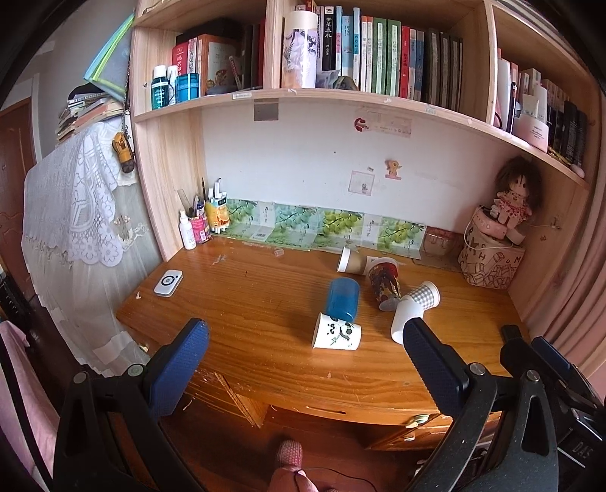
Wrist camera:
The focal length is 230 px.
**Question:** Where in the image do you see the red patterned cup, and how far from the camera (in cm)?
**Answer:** (384, 280), 52.4 cm

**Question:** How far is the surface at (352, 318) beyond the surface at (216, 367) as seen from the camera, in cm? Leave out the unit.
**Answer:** 7.5

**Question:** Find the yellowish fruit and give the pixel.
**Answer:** not in frame

